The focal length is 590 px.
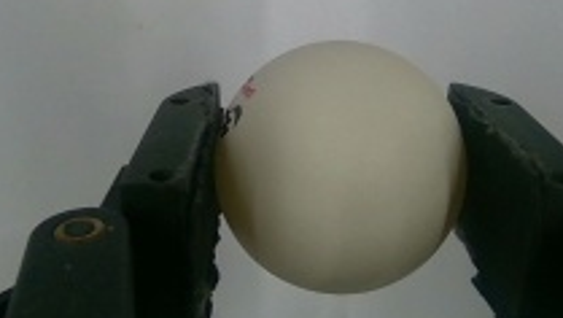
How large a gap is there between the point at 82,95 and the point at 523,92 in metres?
0.164

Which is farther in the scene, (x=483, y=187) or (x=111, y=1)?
(x=111, y=1)

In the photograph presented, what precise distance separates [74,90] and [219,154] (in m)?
0.149

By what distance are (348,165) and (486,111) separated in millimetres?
27

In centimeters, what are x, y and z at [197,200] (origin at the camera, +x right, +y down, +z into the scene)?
(-1.1, 0.5, 7.6)

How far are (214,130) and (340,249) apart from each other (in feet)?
0.092

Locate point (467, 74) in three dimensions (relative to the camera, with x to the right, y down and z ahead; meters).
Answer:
(0.068, -0.031, 0.213)

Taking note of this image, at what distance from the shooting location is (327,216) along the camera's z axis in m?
0.075

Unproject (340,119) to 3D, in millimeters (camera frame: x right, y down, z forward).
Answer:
(8, -5, 77)

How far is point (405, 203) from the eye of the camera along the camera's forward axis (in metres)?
0.076

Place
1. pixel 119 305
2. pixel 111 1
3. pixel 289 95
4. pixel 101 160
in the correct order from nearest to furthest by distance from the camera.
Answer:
pixel 119 305, pixel 289 95, pixel 111 1, pixel 101 160

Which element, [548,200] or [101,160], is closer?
[548,200]

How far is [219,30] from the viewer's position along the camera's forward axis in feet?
0.681

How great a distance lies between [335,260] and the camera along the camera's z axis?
77 millimetres

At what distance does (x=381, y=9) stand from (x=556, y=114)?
7.7 cm

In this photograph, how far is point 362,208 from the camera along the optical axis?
0.075 meters

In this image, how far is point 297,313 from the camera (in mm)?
247

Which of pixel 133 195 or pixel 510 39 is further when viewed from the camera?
pixel 510 39

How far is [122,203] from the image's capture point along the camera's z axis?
0.071m

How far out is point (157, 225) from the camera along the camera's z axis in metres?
0.071

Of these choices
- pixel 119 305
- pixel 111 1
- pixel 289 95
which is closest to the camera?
pixel 119 305

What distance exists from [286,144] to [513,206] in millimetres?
30

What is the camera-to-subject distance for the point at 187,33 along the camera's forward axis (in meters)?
0.208
